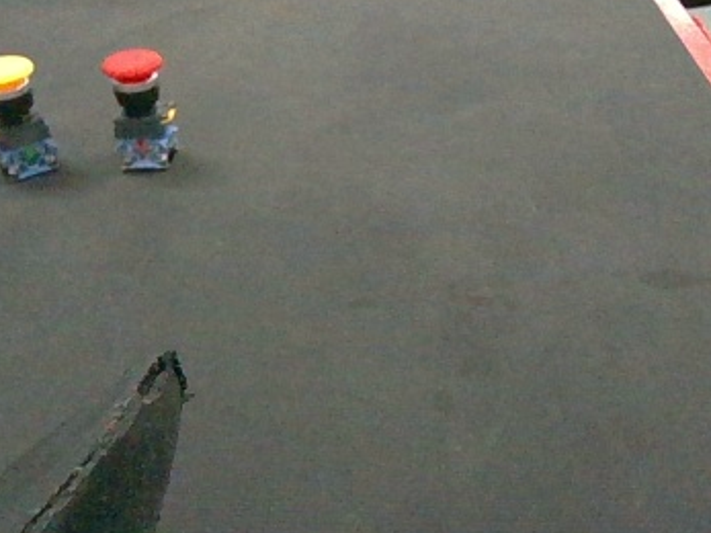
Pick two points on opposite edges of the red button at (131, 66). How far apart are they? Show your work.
True span ≈ 3.7 cm
Opposite edges: (103, 70), (162, 62)
Span in the image = √((162 - 103)² + (70 - 62)²) = 60 px
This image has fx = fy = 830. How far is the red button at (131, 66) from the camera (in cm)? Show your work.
Depth = focal length · true span / span in the image = 830 · 3.7 / 60 = 51.2 cm
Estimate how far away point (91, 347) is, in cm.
41.9
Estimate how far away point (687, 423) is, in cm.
38.3
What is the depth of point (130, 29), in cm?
81.6
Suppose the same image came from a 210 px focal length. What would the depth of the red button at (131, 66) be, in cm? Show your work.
Depth = focal length · true span / span in the image = 210 · 3.7 / 60 = 12.9 cm
